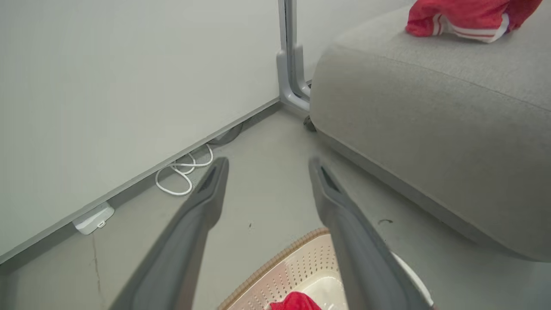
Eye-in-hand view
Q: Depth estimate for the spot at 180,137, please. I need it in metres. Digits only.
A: 0.615
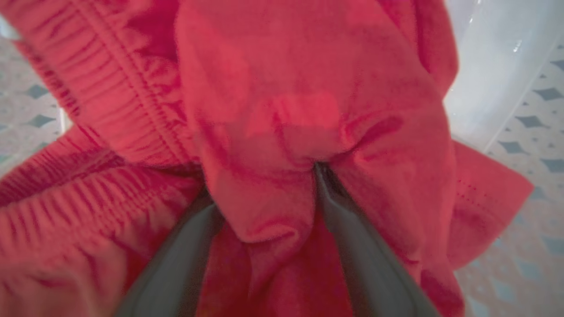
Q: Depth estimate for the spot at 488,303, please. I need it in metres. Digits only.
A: 0.171
